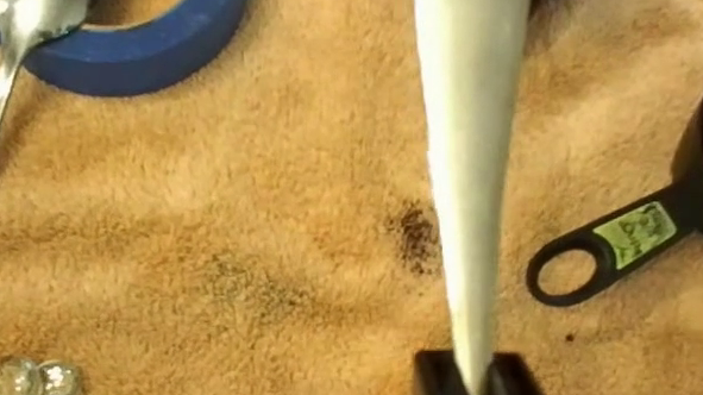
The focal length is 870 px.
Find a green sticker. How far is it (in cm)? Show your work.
Location: (635, 231)
Endpoints: (612, 246), (669, 215)
Span in pixels = sqrt((669 - 612)^2 + (246 - 215)^2) = 65 px
Physical span: about 2.5 cm
Distance from the camera = focal length * physical span / span in pixels = 870 * 2.5 / 65 = 33.5 cm
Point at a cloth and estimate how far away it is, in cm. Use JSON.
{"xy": [196, 255], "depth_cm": 32.9}
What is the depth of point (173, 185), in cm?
33.7
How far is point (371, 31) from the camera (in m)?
0.36
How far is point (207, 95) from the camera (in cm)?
35.1
